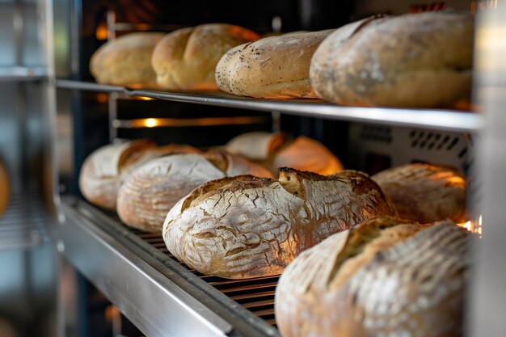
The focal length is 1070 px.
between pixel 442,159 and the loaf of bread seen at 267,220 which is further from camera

pixel 442,159

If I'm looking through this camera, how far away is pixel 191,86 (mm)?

roughly 1463 millimeters

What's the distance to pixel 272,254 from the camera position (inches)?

roughly 42.8 inches

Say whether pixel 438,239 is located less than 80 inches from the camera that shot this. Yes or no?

yes

